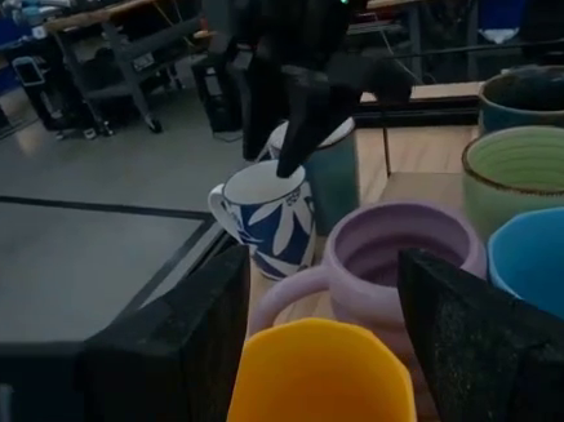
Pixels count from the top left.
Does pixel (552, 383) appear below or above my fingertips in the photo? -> below
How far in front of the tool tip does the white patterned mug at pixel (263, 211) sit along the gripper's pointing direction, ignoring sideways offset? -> 24.9cm
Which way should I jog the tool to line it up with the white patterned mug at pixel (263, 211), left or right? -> left
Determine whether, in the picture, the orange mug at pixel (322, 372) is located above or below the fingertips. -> below
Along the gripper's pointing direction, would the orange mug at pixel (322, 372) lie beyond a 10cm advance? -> no
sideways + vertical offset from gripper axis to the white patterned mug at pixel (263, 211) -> left: 3.7cm, down: 8.5cm
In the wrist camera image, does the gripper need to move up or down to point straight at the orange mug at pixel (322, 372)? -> down
